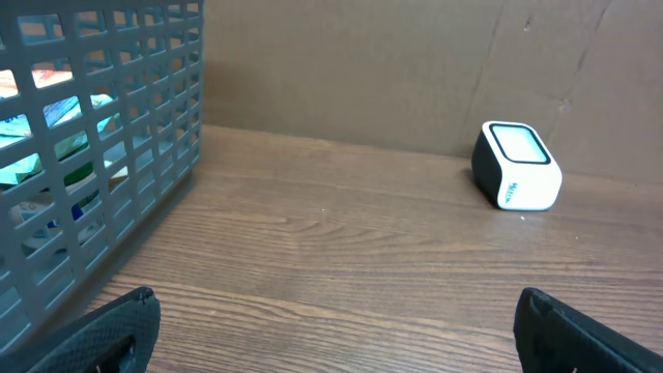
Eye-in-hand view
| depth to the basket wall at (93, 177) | 24.2 centimeters |
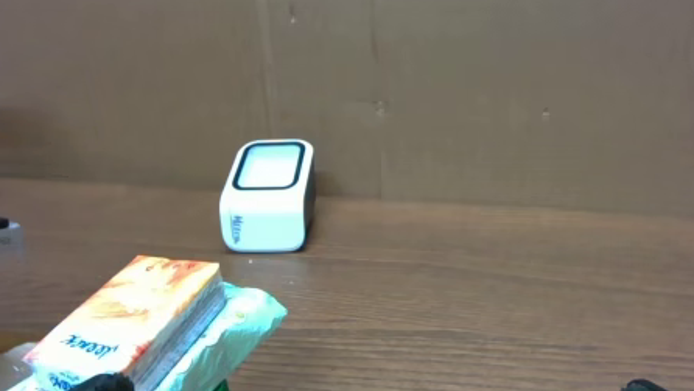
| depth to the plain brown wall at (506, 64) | 55.0 centimeters |
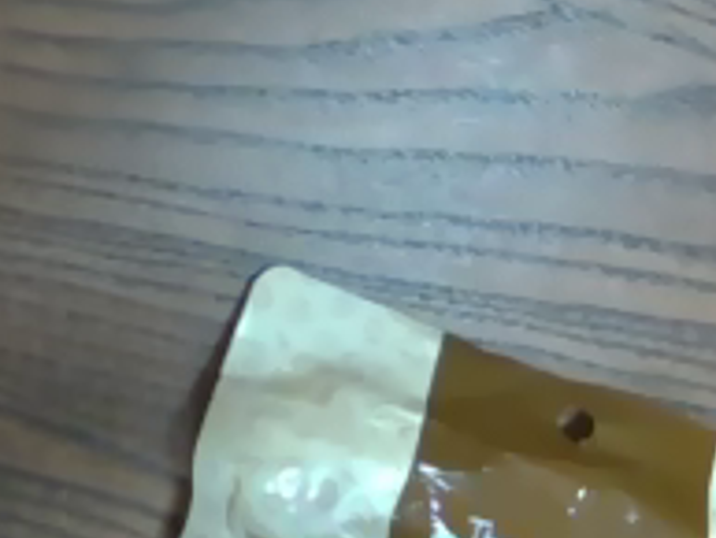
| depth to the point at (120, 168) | 25.6 centimeters |
